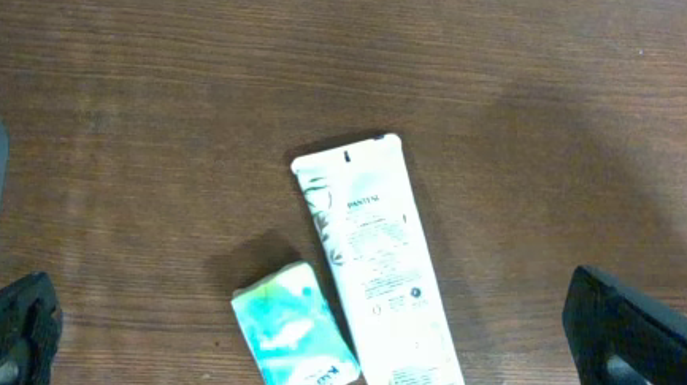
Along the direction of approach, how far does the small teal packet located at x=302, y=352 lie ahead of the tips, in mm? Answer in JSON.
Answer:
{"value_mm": 140}
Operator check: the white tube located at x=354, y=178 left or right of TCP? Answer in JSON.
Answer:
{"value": "right"}
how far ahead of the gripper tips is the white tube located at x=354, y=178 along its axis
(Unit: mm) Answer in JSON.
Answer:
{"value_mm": 214}
